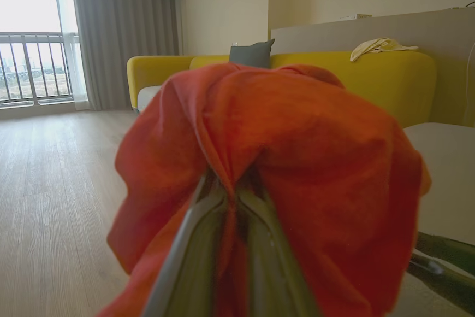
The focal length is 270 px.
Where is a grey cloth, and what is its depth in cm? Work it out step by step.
Position in the image: (128, 25)
Edges: (78, 25), (175, 18)
Size in pixels = √((175 − 78)² + (25 − 18)²) = 97 px
Real size ≈ 115.4 cm
Distance from the camera = focal length × real size ÷ size in pixels = 270 × 115.4 ÷ 97 = 321.2 cm
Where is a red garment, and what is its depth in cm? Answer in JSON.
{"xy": [234, 116], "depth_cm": 9.4}
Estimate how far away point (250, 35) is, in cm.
253.5
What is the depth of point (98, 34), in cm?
303.9
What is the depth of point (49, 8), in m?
2.824
